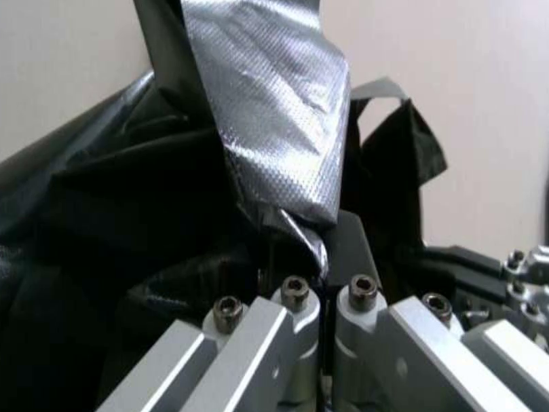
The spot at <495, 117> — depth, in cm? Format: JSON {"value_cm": 77.5}
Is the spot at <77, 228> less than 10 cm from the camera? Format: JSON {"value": false}
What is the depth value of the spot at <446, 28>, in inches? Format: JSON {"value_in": 23.2}
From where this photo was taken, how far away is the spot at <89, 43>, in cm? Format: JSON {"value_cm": 23.3}
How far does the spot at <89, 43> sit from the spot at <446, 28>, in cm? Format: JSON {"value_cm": 58.7}
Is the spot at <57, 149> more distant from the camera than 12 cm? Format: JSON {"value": true}
